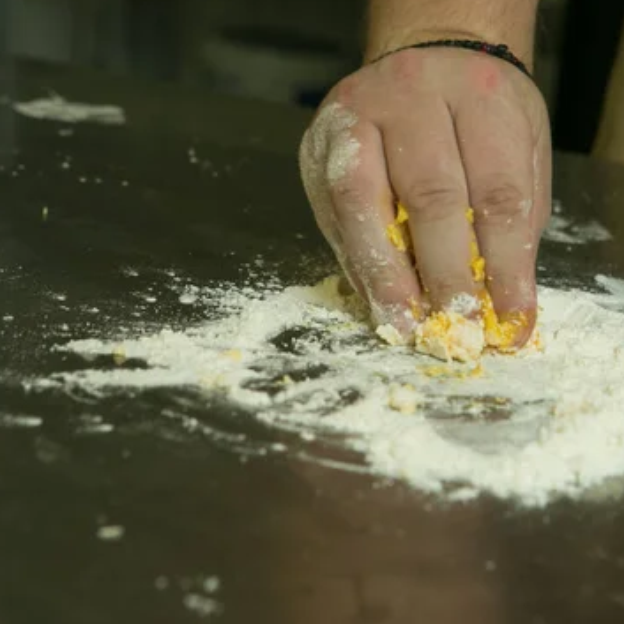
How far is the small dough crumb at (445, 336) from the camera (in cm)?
64.5
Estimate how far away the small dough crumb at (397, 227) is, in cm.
66.4
